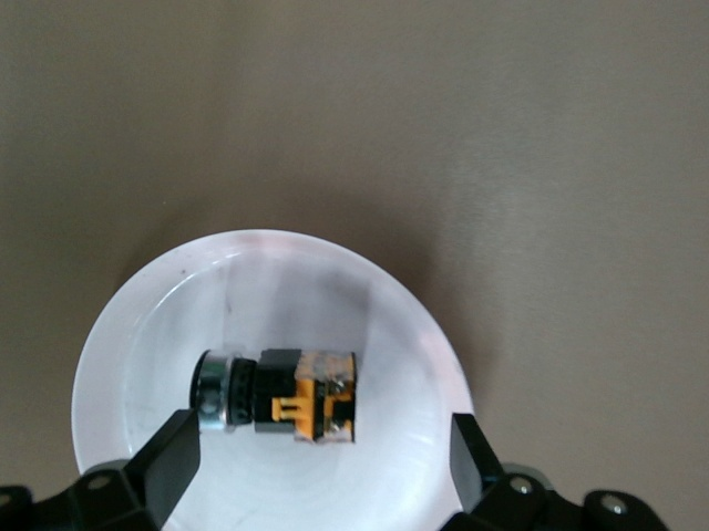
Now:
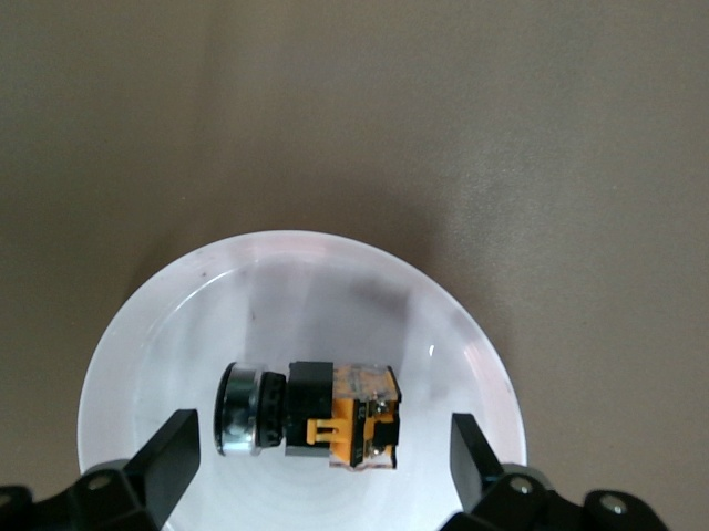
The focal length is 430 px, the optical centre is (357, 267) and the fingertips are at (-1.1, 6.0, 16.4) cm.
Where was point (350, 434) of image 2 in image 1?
[312, 411]
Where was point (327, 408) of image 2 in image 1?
[291, 389]
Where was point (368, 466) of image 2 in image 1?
[329, 440]
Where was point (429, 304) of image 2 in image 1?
[389, 297]
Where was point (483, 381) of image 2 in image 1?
[438, 364]
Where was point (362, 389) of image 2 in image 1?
[323, 371]
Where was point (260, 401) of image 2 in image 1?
[231, 383]
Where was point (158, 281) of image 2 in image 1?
[141, 278]
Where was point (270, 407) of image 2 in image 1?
[240, 388]
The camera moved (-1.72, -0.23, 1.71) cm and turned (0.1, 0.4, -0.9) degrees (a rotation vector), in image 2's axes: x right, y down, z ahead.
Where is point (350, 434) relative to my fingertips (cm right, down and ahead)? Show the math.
Match in image 1: (312, 411)
Lens distortion: small
Corrected for the turn = (312, 411) rotated by (-0.1, -0.4, 0.9) degrees = (307, 411)
Parallax in x = 307 − 350 = -43 px
Pixels from centre = 307 − 357 = -50 px
Depth = (focal length × move right − pixels from centre × move ahead) / parallax = (430 × (-1.72) − (-50) × 1.71) / (-43) = (-739.6 − (-85.5)) / (-43) = -654.1 / (-43) = 15.2 cm
Right of the camera = (x − centre x) × depth / focal length = (350 − 357) × 15.2 / 430 = -0.2 cm
Down from the camera = (y − centre y) × depth / focal length = (434 − 267) × 15.2 / 430 = 5.9 cm
From the fingertips = (right, down, depth) − fingertips = (-0.2, 5.9, 15.2) − (-1.1, 6.0, 16.4) = (0.9, -0.1, -1.2) cm
Between the fingers? yes
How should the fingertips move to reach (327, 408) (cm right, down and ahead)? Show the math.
Match in image 1: (291, 389)
Lens distortion: small
Corrected for the turn = (291, 389) rotated by (-0.1, -0.4, 0.9) degrees = (286, 389)
Parallax in x = 286 − 327 = -41 px
Pixels from centre = 286 − 357 = -71 px
Depth = (focal length × move right − pixels from centre × move ahead) / parallax = (430 × (-1.72) − (-71) × 1.71) / (-41) = (-739.6 − (-121.41)) / (-41) = -618.19 / (-41) = 15.1 cm
Right of the camera = (x − centre x) × depth / focal length = (327 − 357) × 15.1 / 430 = -1.1 cm
Down from the camera = (y − centre y) × depth / focal length = (408 − 267) × 15.1 / 430 = 5.0 cm
From the fingertips = (right, down, depth) − fingertips = (-1.1, 5.0, 15.1) − (-1.1, 6.0, 16.4) = (0.0, -1.0, -1.3) cm
Between the fingers? maybe
